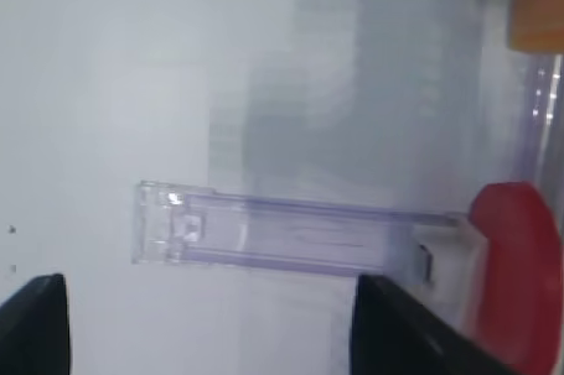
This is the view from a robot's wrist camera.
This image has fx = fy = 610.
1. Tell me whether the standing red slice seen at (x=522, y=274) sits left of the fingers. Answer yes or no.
no
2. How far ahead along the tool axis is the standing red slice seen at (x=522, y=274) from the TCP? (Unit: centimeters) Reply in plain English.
Looking down the gripper's axis, the fingertips are behind the standing red slice seen at (x=522, y=274) by 7.0 cm.
